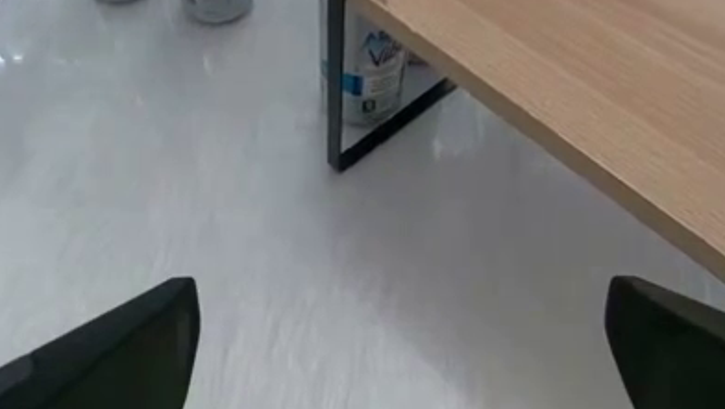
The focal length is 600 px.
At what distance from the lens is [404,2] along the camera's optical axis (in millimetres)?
262

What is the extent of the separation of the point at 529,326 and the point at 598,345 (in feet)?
0.13

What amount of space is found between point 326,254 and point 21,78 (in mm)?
261

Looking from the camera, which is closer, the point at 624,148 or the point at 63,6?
the point at 624,148

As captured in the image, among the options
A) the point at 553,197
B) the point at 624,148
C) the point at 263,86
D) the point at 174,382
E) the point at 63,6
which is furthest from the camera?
the point at 63,6

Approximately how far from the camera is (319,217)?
375 millimetres

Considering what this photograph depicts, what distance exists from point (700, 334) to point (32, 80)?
456 millimetres

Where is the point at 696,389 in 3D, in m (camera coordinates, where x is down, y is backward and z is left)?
(0.026, -0.086, -0.047)

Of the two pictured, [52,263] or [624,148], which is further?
[52,263]

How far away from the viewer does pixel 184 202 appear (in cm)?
37.7

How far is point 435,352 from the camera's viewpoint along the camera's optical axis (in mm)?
332

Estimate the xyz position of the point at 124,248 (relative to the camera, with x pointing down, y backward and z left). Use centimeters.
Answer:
(2.6, -35.8, 14.2)

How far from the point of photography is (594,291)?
1.167 feet

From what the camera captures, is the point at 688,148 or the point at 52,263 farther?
the point at 52,263

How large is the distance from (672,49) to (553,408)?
0.18 meters

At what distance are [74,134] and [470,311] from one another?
11.11 inches

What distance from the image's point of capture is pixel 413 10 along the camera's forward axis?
259mm

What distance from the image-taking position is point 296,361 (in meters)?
0.33

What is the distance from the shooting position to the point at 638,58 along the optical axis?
0.25m

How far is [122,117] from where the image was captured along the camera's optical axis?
41.1 cm

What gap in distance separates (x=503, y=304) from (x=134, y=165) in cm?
24.7

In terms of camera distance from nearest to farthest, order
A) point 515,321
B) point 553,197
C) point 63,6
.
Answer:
point 515,321 < point 553,197 < point 63,6

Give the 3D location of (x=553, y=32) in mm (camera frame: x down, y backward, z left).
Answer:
(-72, -255, -80)
